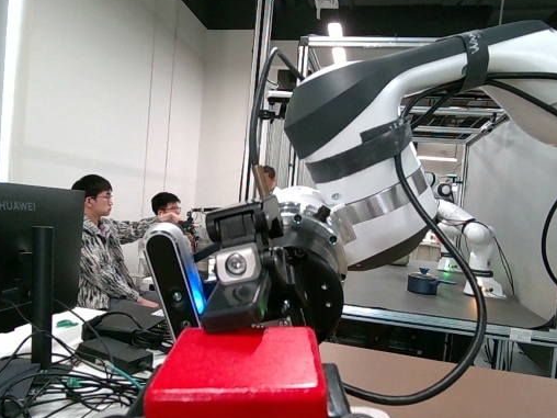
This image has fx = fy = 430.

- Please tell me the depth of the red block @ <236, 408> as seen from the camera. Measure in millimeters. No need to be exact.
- roughly 109 millimetres
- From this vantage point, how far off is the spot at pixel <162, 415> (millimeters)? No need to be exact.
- roughly 108 millimetres
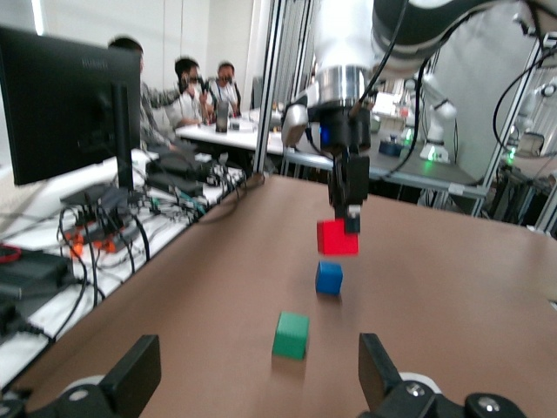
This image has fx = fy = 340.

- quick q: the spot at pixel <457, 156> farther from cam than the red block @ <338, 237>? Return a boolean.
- true
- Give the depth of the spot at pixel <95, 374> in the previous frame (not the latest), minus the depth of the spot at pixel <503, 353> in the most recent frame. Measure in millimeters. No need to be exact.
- 260 millimetres
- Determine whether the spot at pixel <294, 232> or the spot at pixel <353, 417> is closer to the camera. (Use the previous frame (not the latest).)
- the spot at pixel <353, 417>
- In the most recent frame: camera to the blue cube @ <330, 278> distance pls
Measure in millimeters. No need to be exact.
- roughly 701 millimetres
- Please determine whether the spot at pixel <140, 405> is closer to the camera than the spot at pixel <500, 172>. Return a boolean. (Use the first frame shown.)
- true
